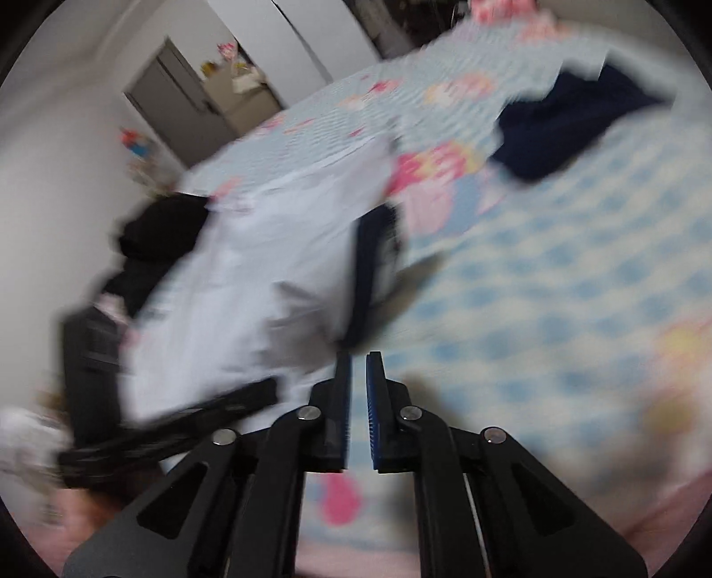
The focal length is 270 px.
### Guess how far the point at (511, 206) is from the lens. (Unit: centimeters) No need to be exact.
around 18 cm

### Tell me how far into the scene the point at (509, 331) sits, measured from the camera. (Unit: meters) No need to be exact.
around 0.12 m

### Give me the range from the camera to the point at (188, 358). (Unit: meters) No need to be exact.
around 0.25 m

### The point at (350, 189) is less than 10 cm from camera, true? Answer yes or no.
no

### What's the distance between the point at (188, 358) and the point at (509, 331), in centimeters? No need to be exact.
around 29 cm

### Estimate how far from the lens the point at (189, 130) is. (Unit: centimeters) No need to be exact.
around 228 cm

